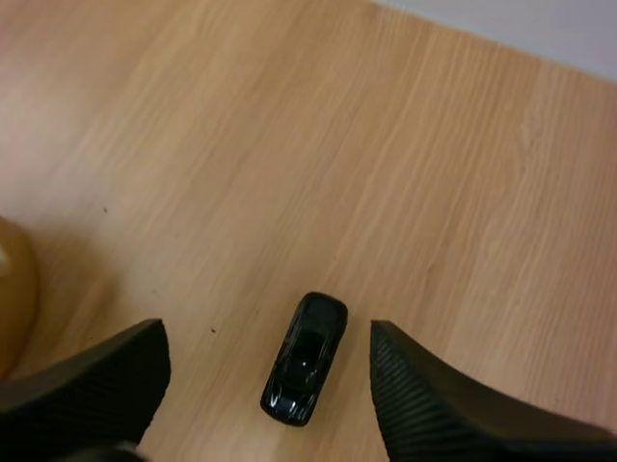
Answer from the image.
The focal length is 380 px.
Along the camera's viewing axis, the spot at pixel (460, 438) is 6.1 cm out.
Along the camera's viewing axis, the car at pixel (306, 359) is 18.7 cm out.
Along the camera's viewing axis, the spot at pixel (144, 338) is 10.0 cm out.
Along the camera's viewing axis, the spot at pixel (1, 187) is 24.1 cm out.
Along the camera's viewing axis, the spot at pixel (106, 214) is 23.4 cm out.
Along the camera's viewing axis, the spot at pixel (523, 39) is 26.4 cm out.
